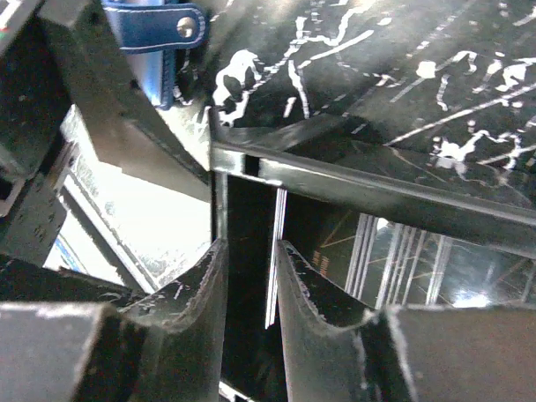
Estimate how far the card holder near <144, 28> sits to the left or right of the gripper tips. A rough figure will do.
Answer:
5 centimeters left
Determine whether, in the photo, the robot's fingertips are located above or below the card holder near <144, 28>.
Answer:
below
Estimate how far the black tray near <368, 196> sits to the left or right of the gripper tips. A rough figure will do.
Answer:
3 centimeters right
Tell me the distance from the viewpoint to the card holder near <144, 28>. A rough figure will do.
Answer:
16 centimeters
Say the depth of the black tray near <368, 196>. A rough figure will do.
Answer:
9 centimeters
